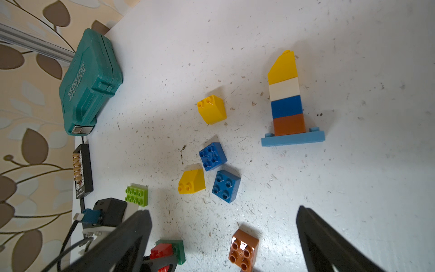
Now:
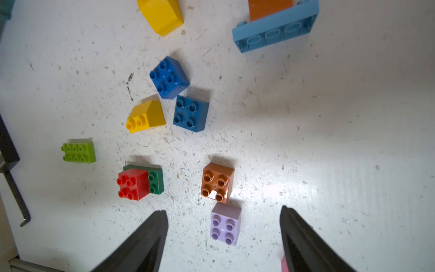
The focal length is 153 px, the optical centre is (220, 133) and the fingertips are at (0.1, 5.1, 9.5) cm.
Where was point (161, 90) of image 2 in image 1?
[206, 166]
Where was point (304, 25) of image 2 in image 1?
[316, 140]
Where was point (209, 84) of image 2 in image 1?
[241, 164]
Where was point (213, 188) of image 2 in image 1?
[239, 256]
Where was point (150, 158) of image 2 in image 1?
[189, 213]
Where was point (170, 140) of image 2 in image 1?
[207, 201]
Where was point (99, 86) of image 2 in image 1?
[160, 148]
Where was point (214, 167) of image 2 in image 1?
[242, 236]
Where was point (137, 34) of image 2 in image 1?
[193, 119]
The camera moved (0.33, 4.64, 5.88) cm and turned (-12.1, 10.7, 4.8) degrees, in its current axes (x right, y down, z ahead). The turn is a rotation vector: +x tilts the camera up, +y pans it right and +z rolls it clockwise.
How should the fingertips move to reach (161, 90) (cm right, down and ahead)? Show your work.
In image 1: (206, 166)
Lens distortion: small, but non-square pixels can throw off triangulation
Estimated depth ≈ 17.6 cm
Right of the camera ≈ -6.9 cm
Down from the camera ≈ -4.6 cm
From the fingertips = (right, down, depth) - fingertips = (-6.9, -4.6, 17.6) - (0.1, 5.1, 9.5) = (-7.0, -9.7, 8.1) cm
If I closed now, would that point be between the fingertips? no
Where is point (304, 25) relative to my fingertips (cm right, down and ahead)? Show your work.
In image 1: (316, 140)
Lens distortion: small, but non-square pixels can throw off triangulation
Estimated depth ≈ 13.0 cm
Right of the camera ≈ 7.1 cm
Down from the camera ≈ -8.5 cm
From the fingertips = (right, down, depth) - fingertips = (7.1, -8.5, 13.0) - (0.1, 5.1, 9.5) = (7.0, -13.6, 3.5) cm
If I closed now, would that point be between the fingertips? no
